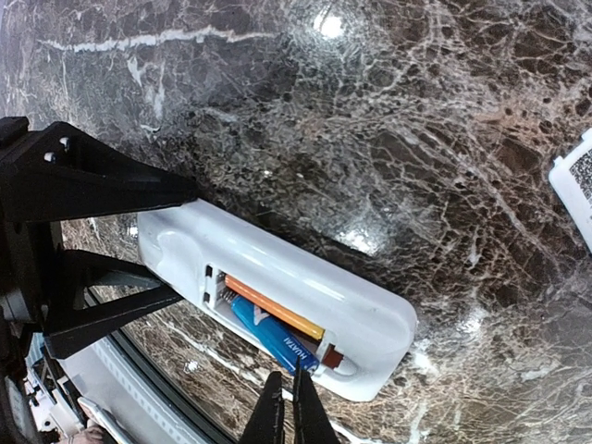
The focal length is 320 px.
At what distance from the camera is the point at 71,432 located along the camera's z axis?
0.61 metres

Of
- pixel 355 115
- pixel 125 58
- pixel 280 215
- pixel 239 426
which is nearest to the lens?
pixel 355 115

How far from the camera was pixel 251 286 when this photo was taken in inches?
4.36

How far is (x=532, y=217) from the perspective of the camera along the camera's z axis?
74mm

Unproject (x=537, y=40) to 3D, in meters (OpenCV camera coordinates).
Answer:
(0.069, -0.051, 0.058)

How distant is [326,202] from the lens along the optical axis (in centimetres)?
10.9

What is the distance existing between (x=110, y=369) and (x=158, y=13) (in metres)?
0.35

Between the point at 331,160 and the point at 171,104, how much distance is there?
8.2 centimetres

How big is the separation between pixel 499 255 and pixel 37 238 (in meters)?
0.19

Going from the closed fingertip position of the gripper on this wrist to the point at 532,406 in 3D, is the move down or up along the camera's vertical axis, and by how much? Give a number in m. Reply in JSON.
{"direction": "down", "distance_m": 0.022}

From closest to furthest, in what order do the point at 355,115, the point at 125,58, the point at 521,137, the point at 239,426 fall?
the point at 521,137 → the point at 355,115 → the point at 125,58 → the point at 239,426

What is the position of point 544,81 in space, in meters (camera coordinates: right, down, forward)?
(0.071, -0.039, 0.062)

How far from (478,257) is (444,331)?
0.03 metres

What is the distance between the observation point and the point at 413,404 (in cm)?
11.4

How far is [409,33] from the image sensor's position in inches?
3.05

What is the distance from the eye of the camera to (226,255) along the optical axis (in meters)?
0.12

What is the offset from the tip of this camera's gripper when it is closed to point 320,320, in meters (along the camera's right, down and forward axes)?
(0.010, -0.020, 0.006)

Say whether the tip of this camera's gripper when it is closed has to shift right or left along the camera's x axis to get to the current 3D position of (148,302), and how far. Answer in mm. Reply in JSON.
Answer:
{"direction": "left", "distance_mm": 67}

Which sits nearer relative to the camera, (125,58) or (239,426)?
(125,58)

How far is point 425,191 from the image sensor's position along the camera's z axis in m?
0.09

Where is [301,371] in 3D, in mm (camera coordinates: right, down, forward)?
(4, 45, 89)

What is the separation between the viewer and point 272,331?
0.11 metres

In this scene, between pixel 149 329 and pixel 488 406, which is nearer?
pixel 488 406

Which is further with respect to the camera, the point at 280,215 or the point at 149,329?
the point at 149,329

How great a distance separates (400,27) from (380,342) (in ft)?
0.32

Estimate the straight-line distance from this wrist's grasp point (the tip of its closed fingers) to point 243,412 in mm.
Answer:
118
